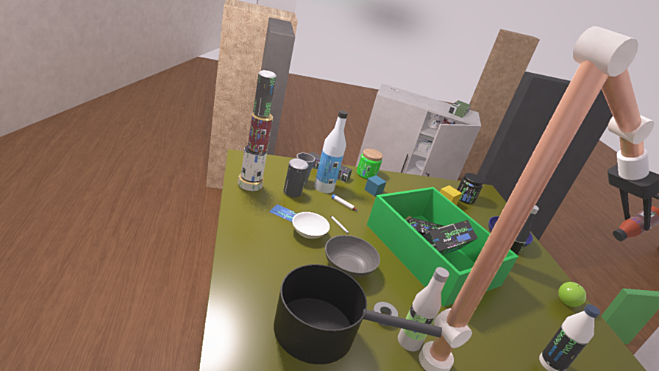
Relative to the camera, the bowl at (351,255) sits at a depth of 1.30m.
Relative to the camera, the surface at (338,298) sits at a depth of 1.10m.
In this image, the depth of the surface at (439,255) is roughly 1.21m.
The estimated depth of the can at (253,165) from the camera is 1.43m.
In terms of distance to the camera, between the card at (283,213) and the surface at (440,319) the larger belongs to the card at (283,213).
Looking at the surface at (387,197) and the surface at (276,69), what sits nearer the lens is the surface at (387,197).
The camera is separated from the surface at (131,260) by 2.31m.
